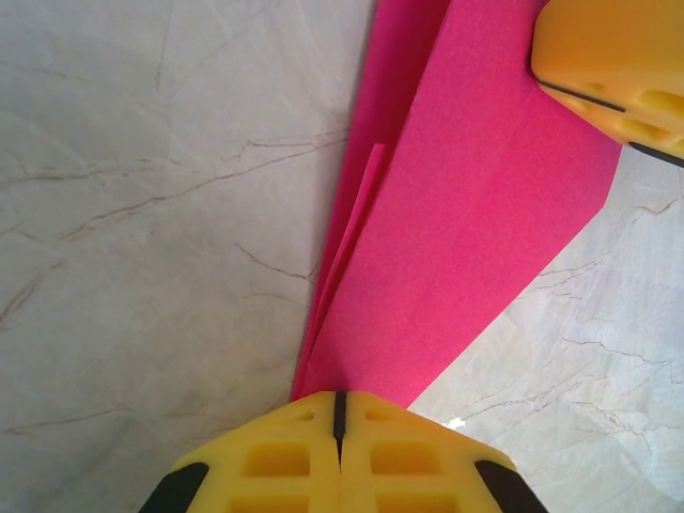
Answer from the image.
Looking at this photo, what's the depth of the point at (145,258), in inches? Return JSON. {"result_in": 2.6}
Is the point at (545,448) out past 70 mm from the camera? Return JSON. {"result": true}
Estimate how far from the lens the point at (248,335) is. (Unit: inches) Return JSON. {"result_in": 3.1}
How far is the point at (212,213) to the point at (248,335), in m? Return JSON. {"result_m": 0.024}
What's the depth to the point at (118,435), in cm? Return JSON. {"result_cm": 7.0}
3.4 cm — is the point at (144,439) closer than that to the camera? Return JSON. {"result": false}
